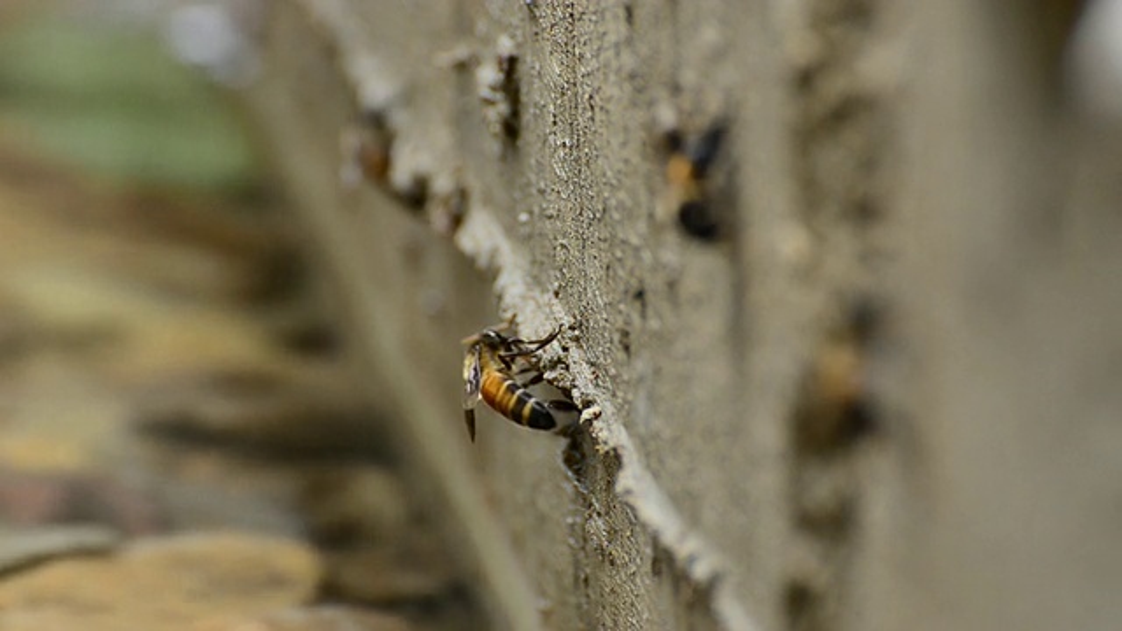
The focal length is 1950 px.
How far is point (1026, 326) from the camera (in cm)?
11.3
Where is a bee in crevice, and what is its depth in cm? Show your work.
Pixel: (504, 381)
Edge pixels: (468, 337), (551, 428)
Apparent span = √((551 - 468)² + (428 - 337)²) = 123 px
Actual span ≈ 1.1 cm
Depth = focal length × actual span / apparent span = 1950 × 1.1 / 123 = 17.4 cm
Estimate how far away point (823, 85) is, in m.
0.126
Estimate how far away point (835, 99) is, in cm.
12.5
